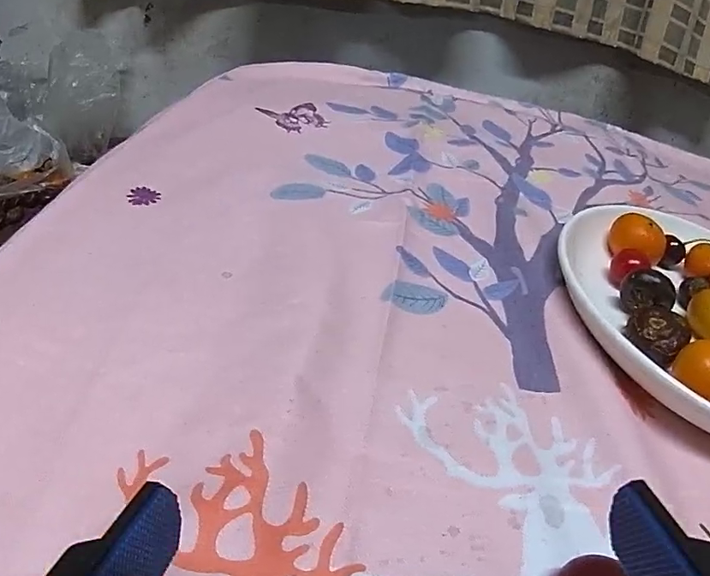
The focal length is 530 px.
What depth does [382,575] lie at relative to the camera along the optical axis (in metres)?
0.173

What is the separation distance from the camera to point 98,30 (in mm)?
1036

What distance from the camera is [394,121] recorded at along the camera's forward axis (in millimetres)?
522

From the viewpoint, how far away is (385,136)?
0.492 m

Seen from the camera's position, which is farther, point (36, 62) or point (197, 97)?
point (36, 62)

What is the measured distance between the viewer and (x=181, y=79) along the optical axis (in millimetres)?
1106

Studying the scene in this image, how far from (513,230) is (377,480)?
0.240 m

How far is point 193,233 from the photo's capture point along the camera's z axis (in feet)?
1.076

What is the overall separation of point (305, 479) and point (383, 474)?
0.033 m

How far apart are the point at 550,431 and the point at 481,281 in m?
0.121

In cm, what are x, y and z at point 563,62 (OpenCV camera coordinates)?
(42.2, -48.2, 97.3)

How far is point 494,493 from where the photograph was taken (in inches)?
8.14

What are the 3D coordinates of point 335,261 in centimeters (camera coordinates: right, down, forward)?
(-1.2, -1.6, 32.2)

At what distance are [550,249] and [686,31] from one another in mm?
756

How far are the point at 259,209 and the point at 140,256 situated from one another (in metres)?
0.093

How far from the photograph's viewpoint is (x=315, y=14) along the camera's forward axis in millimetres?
994

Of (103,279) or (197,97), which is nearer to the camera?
(103,279)

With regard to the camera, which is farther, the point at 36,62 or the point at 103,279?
the point at 36,62

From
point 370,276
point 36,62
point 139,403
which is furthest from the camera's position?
point 36,62

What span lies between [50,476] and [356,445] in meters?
0.134

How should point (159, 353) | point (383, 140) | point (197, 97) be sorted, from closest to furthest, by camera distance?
point (159, 353)
point (383, 140)
point (197, 97)

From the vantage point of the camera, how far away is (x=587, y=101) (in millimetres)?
1009

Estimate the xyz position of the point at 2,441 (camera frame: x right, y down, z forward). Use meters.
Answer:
(-0.159, 0.063, 0.189)
